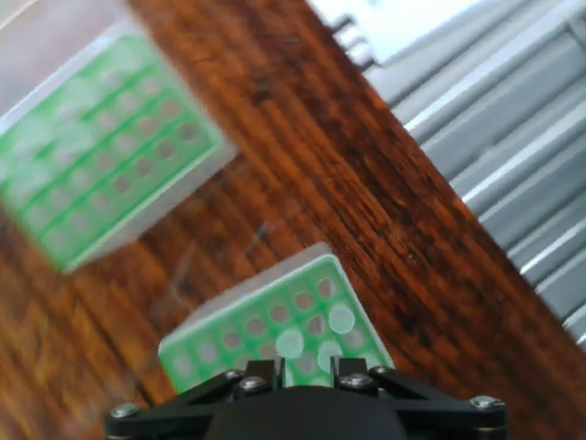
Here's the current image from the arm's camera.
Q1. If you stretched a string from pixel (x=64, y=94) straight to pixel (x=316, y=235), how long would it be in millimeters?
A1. Approximately 225 millimeters

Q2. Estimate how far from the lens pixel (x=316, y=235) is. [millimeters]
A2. Approximately 471 millimeters

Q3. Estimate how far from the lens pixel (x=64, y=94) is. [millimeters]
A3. Approximately 334 millimeters

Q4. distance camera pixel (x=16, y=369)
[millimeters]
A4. Approximately 486 millimeters

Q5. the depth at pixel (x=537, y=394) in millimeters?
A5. Approximately 472 millimeters

